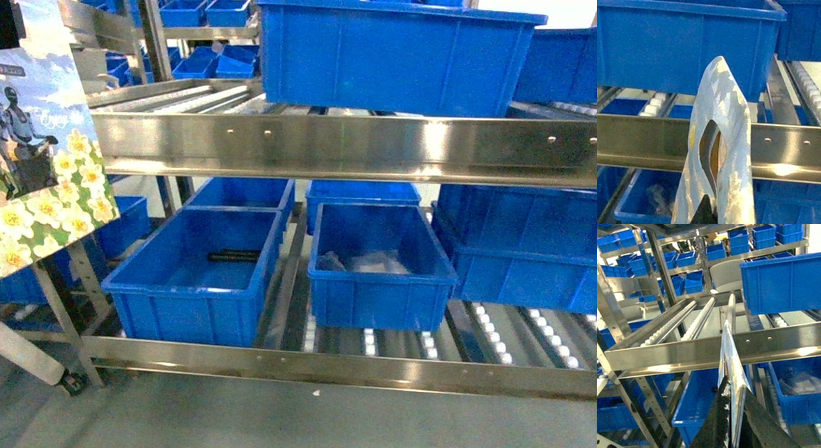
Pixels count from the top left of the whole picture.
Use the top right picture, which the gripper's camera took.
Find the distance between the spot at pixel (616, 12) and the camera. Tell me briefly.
It's 56.4 cm away.
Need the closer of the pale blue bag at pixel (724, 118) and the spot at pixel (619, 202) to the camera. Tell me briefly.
The pale blue bag at pixel (724, 118) is closer to the camera.
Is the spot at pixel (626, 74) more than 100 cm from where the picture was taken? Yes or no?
No
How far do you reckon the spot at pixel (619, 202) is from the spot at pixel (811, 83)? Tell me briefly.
Around 62.7 cm, point to point.
